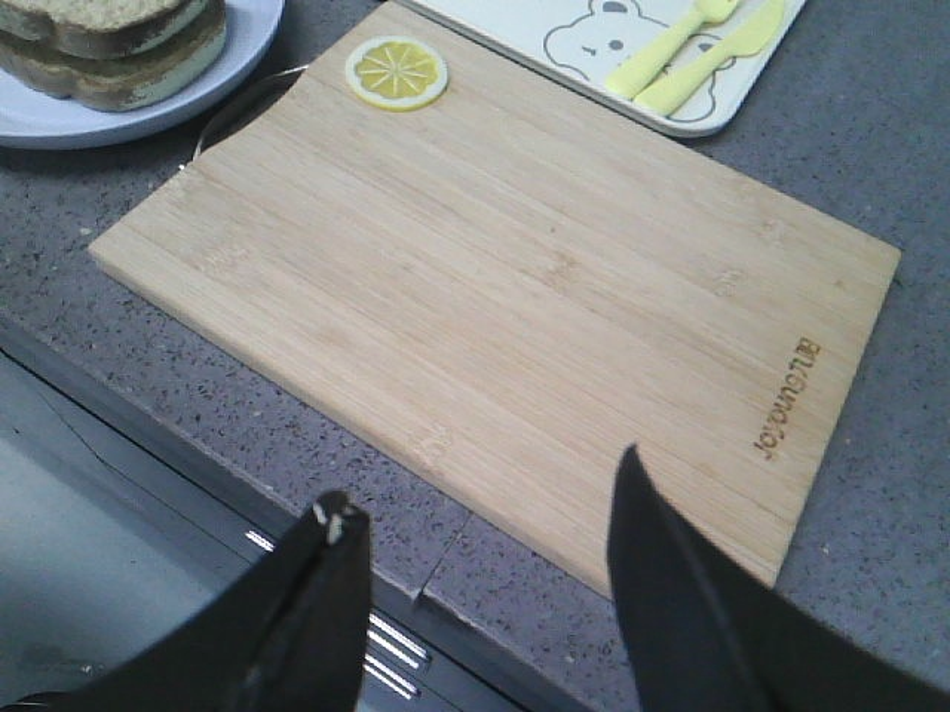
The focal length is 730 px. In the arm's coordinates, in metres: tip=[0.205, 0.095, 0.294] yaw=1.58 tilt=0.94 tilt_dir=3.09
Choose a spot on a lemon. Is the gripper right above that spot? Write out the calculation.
Lemon: at (397, 73)
Spot straight below the gripper: (447, 695)
Offset right in the image ≈ -0.032 m
Offset up in the image ≈ 0.314 m
Image right, in the arm's axes = (cos(yaw), sin(yaw)) = (cos(1.58), sin(1.58)) = (-0.009, 1.000)
Image up, in the arm's axes = (-sin(yaw), cos(yaw)) = (-1.000, -0.009)
Move = offset right × image right + offset up × image up = -0.032 × (-0.009, 1.000) + 0.314 × (-1.000, -0.009) = (-0.314, -0.035) m
Target = tip + move = (0.205, 0.095) + (-0.314, -0.035) = (-0.109, 0.060) m
Length of the move = √((-0.314)² + (-0.035)²) = 0.316 m
Lined up (within 0.02 m)? 0.316 ≥ 0.02, so no
